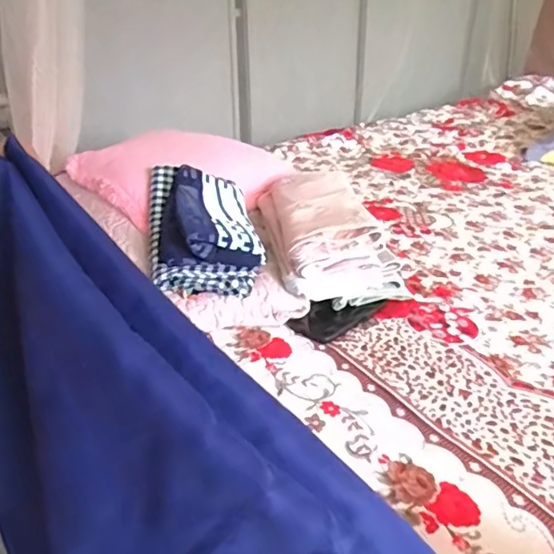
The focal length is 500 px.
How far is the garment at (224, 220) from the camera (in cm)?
78.9
